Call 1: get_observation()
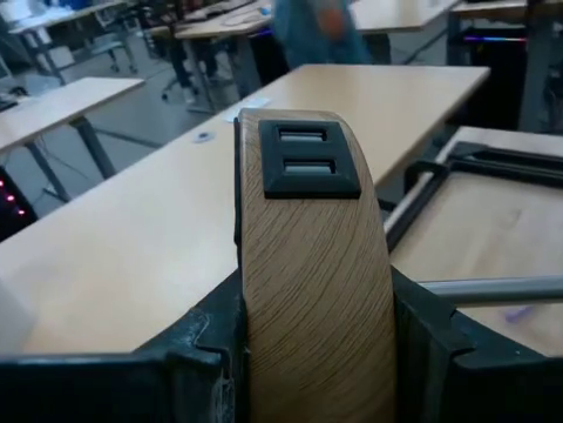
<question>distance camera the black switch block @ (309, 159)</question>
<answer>4.0 inches.</answer>
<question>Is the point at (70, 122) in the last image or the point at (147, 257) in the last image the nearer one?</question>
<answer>It looks like the point at (147, 257) in the last image is nearer.</answer>
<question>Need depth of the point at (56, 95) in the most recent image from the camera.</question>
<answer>Roughly 91.2 inches.</answer>
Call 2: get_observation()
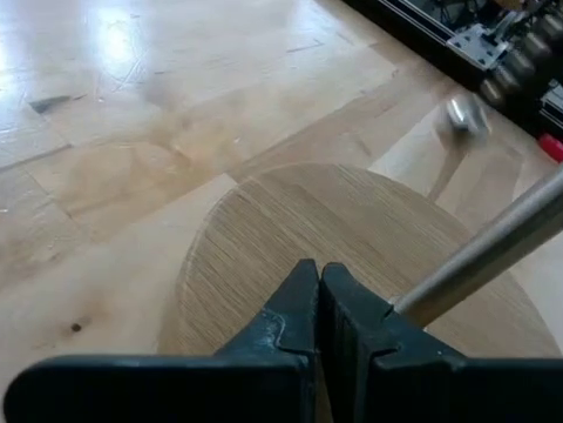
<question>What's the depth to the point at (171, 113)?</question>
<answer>Close to 5.4 inches.</answer>
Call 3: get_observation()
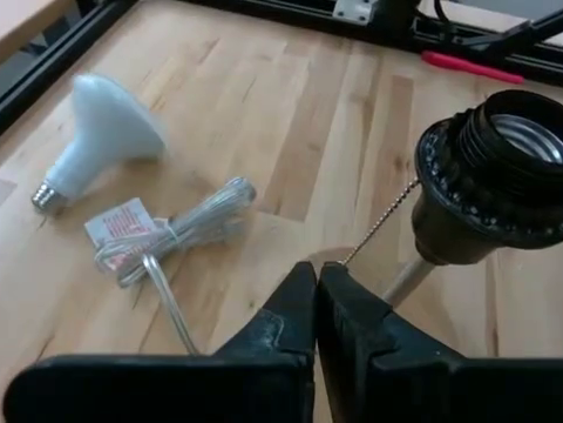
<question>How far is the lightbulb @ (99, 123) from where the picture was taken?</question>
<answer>12.9 inches, roughly.</answer>
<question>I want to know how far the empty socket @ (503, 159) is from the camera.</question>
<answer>Depth: 4.2 inches.</answer>
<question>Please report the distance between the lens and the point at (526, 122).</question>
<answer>That's 4.7 inches.</answer>
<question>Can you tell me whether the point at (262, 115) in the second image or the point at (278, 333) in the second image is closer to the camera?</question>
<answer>The closer one is the point at (278, 333) in the second image.</answer>
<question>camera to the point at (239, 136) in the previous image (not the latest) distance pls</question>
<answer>About 5.6 inches from the camera.</answer>
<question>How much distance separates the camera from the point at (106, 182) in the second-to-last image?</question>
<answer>4.3 inches or so.</answer>
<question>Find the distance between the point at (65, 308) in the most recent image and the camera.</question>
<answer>The depth is 11.4 inches.</answer>
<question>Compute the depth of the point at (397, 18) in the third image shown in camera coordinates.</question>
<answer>Somewhere near 20.2 inches.</answer>
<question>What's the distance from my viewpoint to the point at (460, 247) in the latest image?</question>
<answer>I'd estimate 5.2 inches.</answer>
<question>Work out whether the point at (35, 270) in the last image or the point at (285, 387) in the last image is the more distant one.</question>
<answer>That's the point at (35, 270) in the last image.</answer>
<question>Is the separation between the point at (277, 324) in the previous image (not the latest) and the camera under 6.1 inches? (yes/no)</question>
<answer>yes</answer>
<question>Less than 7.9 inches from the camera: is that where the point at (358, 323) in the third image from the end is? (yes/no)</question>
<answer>yes</answer>
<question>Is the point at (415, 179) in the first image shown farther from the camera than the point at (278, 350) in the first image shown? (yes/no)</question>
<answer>yes</answer>
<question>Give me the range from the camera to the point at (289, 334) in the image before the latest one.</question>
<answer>It's 2.5 inches away.</answer>
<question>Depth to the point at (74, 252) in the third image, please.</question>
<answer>The point at (74, 252) in the third image sits about 12.5 inches away.</answer>
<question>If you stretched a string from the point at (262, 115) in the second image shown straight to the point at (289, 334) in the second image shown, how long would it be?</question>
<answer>About 4.3 inches apart.</answer>
